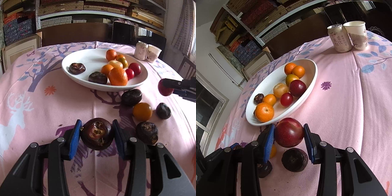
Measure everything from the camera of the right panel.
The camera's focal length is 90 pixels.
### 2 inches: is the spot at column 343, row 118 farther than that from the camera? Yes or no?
yes

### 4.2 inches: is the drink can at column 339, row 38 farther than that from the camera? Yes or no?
yes

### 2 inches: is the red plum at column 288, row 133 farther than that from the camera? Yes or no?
yes

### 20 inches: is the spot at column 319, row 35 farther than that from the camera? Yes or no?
yes

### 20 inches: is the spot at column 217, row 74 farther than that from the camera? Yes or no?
yes

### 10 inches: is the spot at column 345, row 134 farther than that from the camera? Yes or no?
no

